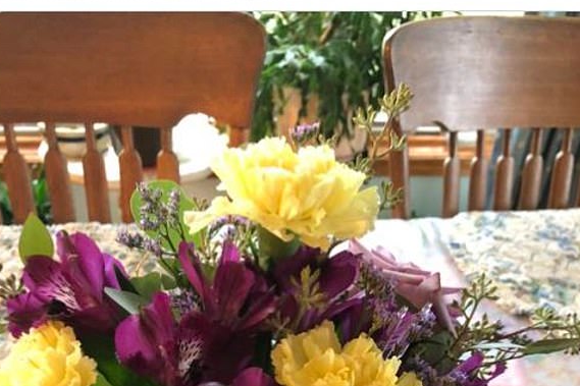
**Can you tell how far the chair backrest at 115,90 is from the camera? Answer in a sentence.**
From where the picture was taken, the chair backrest at 115,90 is about 1120 mm away.

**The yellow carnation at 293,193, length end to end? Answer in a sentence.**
The length of the yellow carnation at 293,193 is about 72 mm.

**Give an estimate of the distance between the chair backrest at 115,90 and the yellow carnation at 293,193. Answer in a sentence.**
The direct distance between the chair backrest at 115,90 and the yellow carnation at 293,193 works out to 701 mm.

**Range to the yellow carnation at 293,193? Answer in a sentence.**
From the viewpoint of this photo, the yellow carnation at 293,193 is 472 mm away.

